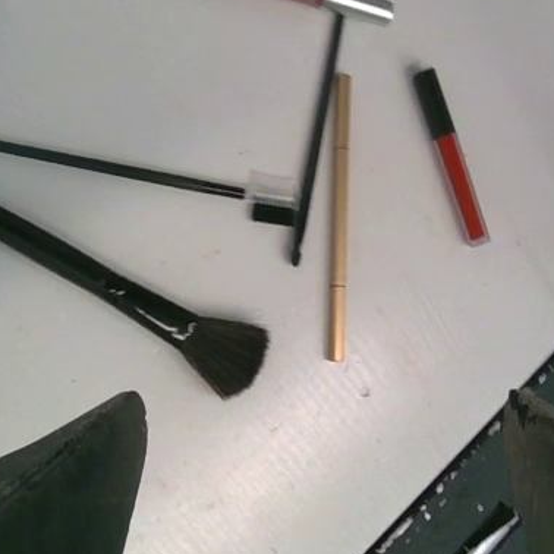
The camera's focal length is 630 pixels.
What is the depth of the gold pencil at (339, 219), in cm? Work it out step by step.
True span ≈ 15.3 cm
Opposite edges: (336, 361), (343, 74)
Span in the image = sqrt((343 - 336)^2 + (361 - 74)^2) = 287 px
Distance = focal length * true span / span in the image = 630 * 15.3 / 287 = 33.6 cm
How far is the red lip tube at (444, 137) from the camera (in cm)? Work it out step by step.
True span ≈ 10.3 cm
Opposite edges: (422, 72), (481, 244)
Span in the image = sqrt((481 - 422)^2 + (244 - 72)^2) = 182 px
Distance = focal length * true span / span in the image = 630 * 10.3 / 182 = 35.7 cm
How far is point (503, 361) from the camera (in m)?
0.39
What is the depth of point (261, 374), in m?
0.32
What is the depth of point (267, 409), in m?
0.33
